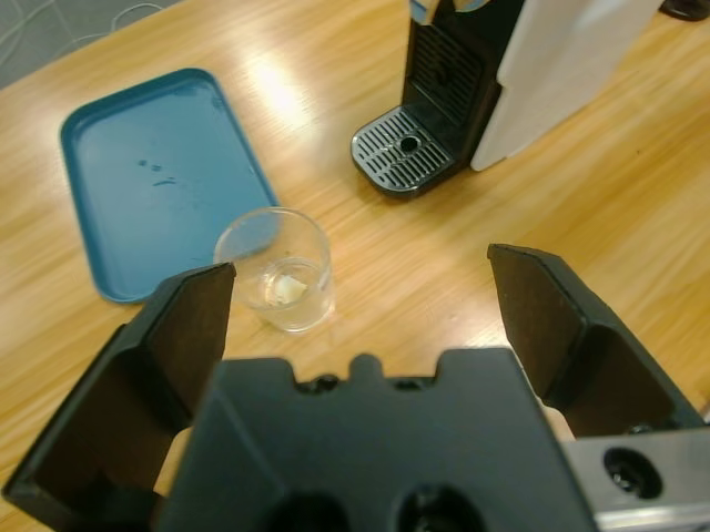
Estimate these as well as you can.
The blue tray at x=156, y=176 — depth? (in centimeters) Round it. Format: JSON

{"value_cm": 32}

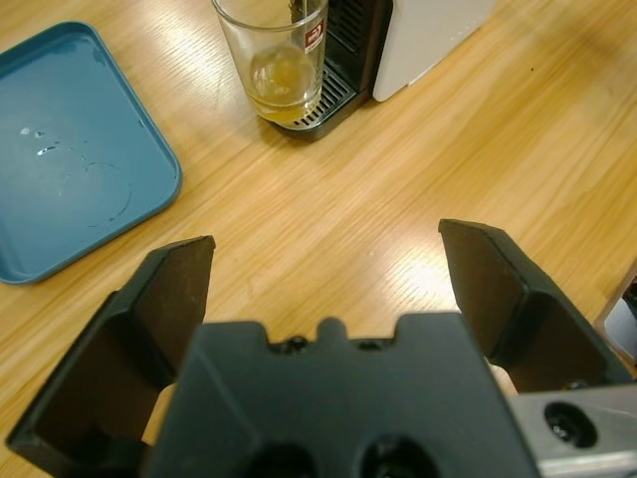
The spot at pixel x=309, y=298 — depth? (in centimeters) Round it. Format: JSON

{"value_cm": 24}

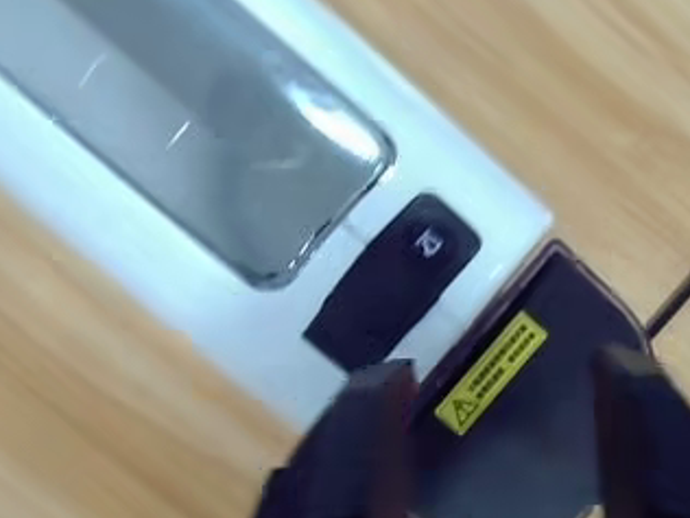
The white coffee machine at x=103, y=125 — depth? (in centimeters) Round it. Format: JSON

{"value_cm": 18}

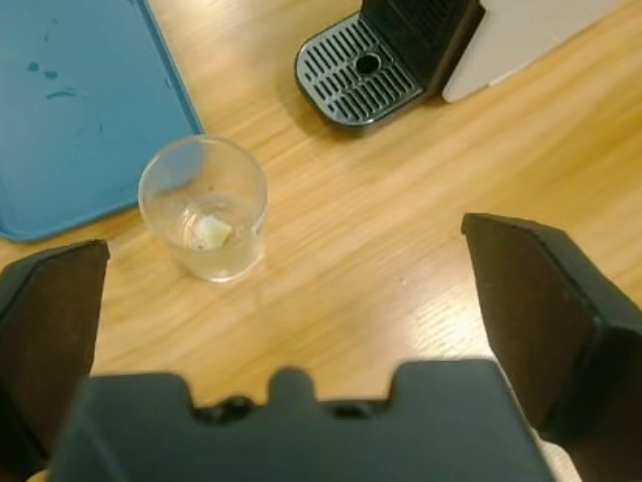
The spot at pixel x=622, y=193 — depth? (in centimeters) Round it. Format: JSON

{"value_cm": 38}

